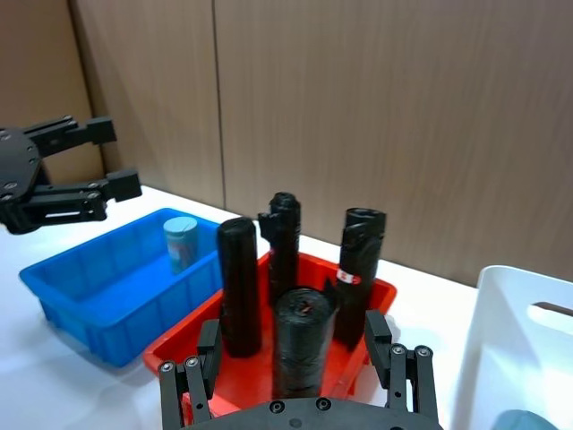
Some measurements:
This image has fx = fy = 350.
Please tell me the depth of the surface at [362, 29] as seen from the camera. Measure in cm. 48.6 cm.
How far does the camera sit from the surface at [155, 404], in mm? 352 mm.
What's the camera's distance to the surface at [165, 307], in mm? 417 mm.
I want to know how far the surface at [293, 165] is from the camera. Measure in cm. 62.7 cm.
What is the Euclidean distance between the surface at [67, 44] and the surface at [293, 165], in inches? 22.8 in.
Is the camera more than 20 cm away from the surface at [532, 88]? Yes.
